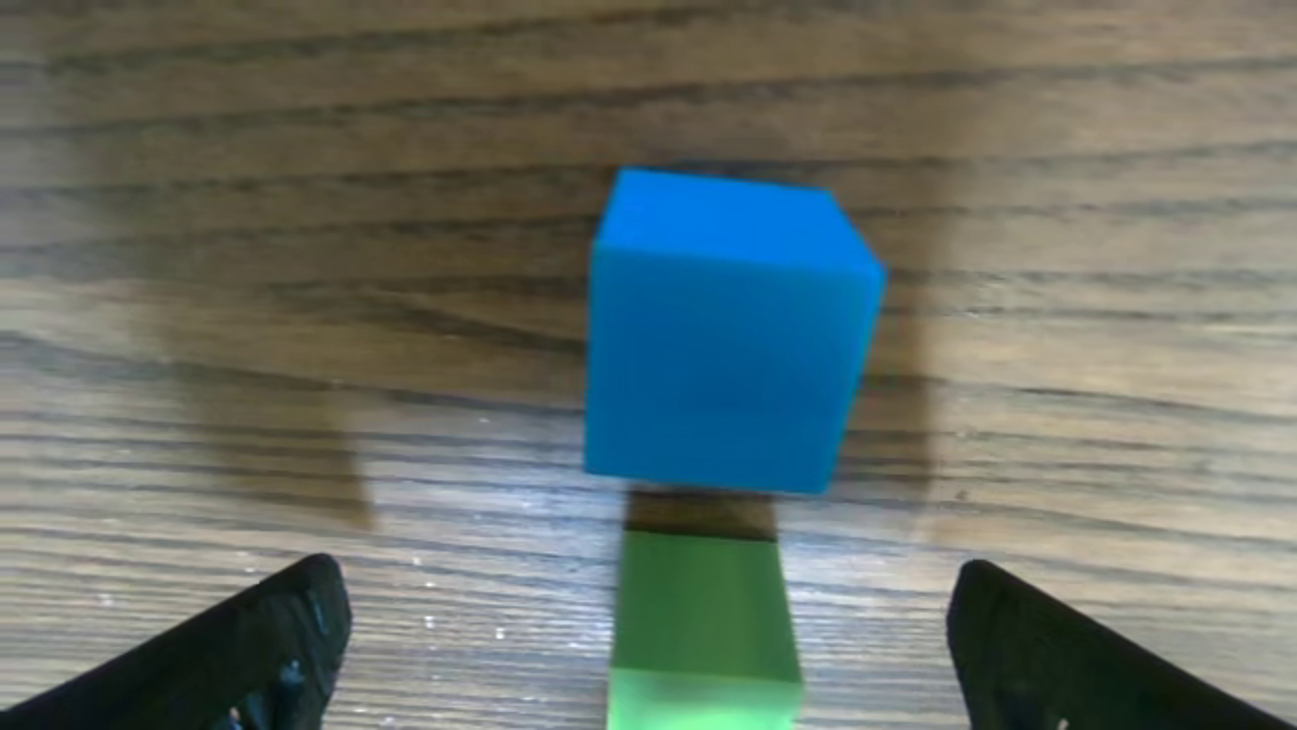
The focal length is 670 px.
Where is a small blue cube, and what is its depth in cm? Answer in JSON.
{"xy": [736, 270], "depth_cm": 6.0}
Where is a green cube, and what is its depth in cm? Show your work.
Pixel: (704, 647)
Edge pixels: (617, 630), (791, 630)
Span in pixels = 791 - 617 = 174 px
Real span: about 2.5 cm
Distance = focal length * real span / span in pixels = 670 * 2.5 / 174 = 9.6 cm
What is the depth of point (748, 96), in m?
0.08
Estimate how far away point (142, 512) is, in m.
0.11
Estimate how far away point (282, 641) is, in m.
0.08
